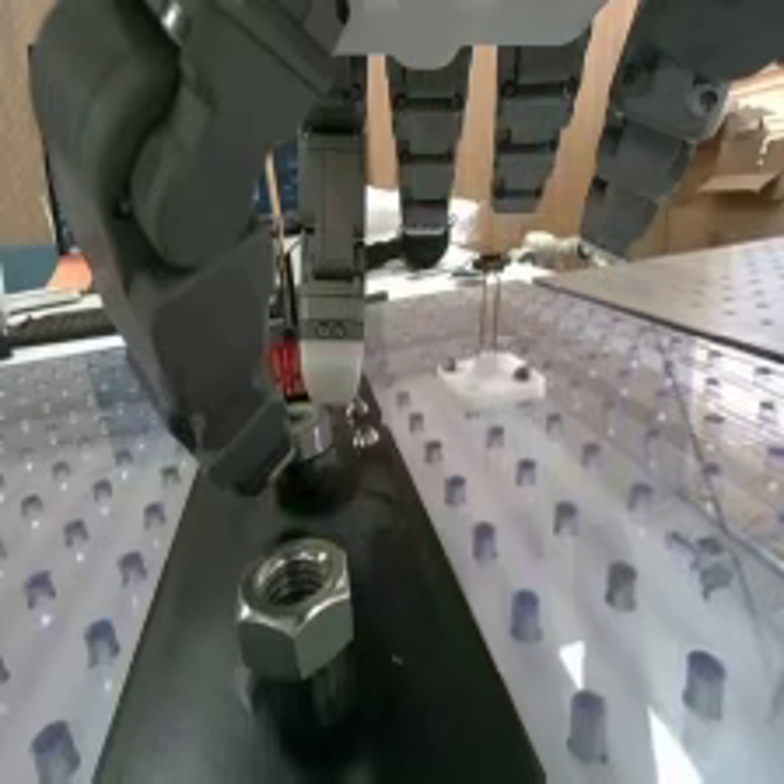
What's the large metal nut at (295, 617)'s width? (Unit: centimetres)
1.8 cm

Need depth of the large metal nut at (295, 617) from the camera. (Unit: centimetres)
7.5 cm

